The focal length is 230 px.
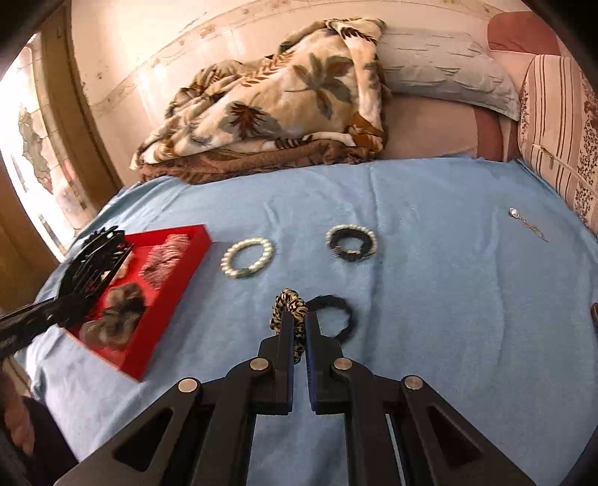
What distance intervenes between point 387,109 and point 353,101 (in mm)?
73

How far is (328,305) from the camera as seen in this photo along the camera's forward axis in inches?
8.64

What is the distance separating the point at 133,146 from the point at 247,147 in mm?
984

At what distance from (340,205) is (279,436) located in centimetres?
30.9

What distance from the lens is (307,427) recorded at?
13.8cm

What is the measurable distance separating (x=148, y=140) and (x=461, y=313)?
0.95m

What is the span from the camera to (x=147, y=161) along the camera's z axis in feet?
2.02

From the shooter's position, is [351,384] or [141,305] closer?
[351,384]

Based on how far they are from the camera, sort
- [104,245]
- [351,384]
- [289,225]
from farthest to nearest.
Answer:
[289,225] → [104,245] → [351,384]

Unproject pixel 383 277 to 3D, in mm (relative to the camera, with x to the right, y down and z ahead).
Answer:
(92, 20, 228)

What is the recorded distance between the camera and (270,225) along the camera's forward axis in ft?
1.11

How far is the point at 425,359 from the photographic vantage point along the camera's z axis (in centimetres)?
15.5

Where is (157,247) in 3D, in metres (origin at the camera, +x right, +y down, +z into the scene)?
(-0.219, -0.018, 0.318)

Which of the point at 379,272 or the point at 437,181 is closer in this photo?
the point at 379,272

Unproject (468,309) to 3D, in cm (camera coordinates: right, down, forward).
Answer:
(16.7, 4.9, 17.1)

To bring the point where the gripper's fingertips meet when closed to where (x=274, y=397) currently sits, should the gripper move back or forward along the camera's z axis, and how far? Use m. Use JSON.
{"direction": "back", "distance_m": 0.064}

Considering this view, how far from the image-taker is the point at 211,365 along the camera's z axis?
0.19 metres

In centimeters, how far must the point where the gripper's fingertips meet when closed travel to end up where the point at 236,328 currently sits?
11.7

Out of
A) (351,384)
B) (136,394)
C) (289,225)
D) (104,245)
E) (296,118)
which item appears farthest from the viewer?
(296,118)

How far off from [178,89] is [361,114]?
0.82 meters

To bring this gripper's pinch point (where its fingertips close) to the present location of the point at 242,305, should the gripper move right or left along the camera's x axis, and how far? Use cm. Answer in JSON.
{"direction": "left", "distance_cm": 5.9}

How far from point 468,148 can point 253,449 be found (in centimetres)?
66.5

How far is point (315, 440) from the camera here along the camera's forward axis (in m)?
0.13

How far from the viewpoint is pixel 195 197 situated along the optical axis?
502 mm

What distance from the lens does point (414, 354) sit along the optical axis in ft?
0.53

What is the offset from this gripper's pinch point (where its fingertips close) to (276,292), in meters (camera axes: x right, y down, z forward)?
(-0.022, 0.000, 0.118)

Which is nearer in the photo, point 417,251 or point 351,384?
point 351,384
